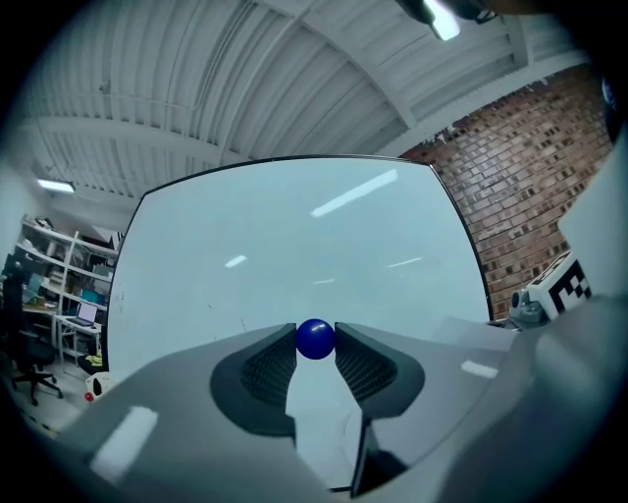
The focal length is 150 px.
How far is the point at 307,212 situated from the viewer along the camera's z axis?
36.6 cm

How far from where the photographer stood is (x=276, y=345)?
7.5cm

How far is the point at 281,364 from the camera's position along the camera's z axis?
0.257 feet

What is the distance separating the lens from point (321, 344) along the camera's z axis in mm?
95

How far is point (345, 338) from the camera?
86 millimetres

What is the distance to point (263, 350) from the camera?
6.3 centimetres

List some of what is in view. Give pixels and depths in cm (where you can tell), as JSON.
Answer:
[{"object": "small blue ball", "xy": [315, 338], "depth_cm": 9.6}, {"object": "brick wall", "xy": [509, 197]}]

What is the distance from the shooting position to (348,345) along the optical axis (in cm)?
8.2

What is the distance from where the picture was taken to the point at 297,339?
0.320 ft
